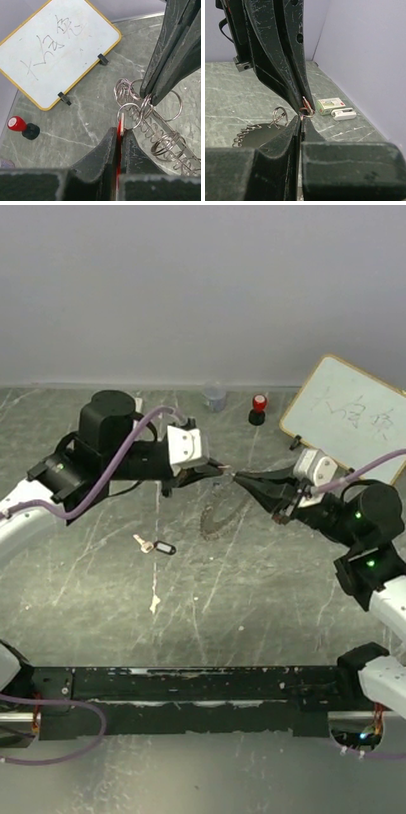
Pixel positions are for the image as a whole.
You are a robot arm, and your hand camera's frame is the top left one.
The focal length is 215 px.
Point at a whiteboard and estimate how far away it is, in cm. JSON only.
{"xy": [55, 44], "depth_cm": 56.8}
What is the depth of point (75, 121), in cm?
54.3
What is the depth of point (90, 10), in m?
0.587
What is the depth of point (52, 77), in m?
0.560
